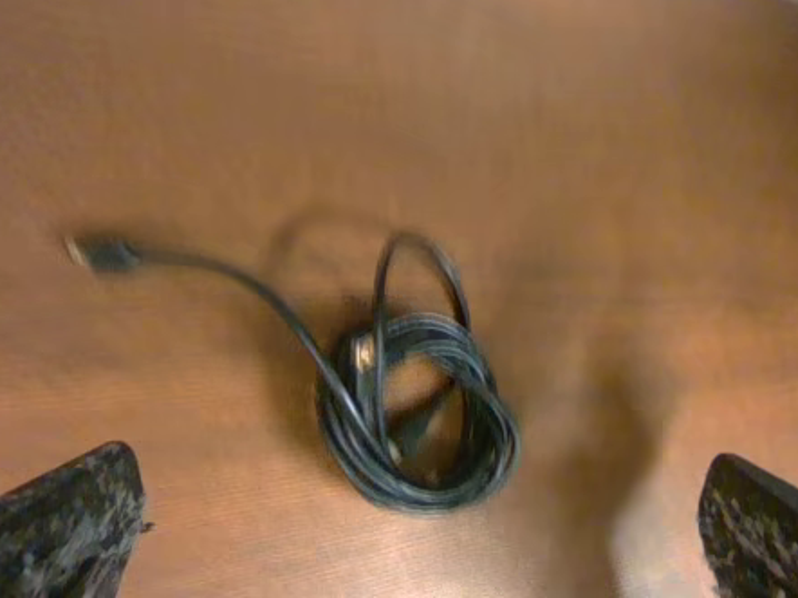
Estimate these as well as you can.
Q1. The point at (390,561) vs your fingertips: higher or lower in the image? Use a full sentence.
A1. In the image, the point at (390,561) appears lower than the fingertips.

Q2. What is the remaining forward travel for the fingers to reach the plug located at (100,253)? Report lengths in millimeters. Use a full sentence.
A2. Along the tool axis, the plug located at (100,253) sits beyond the tool tip by 176mm.

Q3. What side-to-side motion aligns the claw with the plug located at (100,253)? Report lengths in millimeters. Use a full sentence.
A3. Lining my fingers up with the plug located at (100,253) takes a sideways move of 154mm left.

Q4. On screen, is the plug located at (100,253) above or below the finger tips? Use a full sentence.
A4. In the photo, the plug located at (100,253) is above the finger tips.

